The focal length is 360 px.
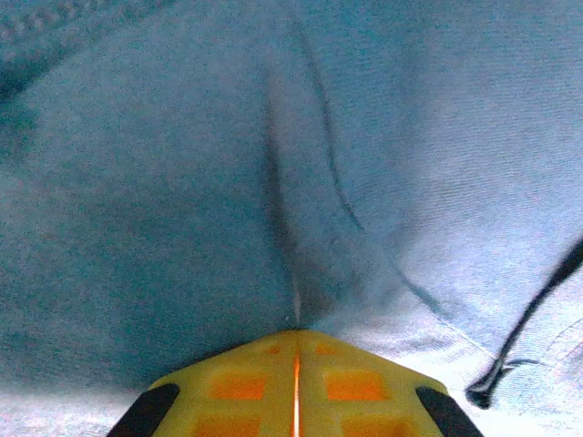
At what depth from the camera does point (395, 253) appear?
86 millimetres

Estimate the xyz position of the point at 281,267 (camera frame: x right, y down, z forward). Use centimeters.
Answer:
(-0.2, 1.1, 7.8)

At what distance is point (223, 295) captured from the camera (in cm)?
7.8

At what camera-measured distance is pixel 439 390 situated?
0.204 feet

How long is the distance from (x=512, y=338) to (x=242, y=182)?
0.10m

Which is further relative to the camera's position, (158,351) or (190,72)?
(158,351)

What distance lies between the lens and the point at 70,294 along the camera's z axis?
0.07 m

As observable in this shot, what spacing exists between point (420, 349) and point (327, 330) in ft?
0.11

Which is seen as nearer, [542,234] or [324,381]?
[324,381]

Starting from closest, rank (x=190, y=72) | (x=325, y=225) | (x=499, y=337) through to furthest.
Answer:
1. (x=190, y=72)
2. (x=325, y=225)
3. (x=499, y=337)

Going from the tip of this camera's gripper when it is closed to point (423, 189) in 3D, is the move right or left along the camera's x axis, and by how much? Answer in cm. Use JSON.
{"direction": "right", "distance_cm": 2.8}

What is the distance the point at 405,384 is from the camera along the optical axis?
6.3cm

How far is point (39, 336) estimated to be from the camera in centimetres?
7.2

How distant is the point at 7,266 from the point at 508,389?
0.15 m

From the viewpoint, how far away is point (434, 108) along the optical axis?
2.74 inches

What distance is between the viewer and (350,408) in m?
0.06

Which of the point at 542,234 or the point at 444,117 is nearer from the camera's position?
the point at 444,117

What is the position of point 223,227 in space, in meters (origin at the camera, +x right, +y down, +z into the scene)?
(-0.013, 0.002, 0.070)

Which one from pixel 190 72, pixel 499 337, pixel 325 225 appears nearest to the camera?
pixel 190 72

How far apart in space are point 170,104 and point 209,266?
3.3cm

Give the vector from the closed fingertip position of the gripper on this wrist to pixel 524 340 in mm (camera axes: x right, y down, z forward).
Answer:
(74, 5, 20)

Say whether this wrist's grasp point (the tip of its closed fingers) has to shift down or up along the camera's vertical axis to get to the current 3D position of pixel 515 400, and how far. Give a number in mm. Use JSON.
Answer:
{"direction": "down", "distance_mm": 30}

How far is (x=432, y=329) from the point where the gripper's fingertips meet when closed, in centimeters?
4.0

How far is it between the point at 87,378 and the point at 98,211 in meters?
0.04

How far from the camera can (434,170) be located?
7.7 centimetres

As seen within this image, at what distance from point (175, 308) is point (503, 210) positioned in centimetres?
8.2

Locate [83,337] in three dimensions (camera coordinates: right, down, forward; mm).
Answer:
(-44, 25, 74)
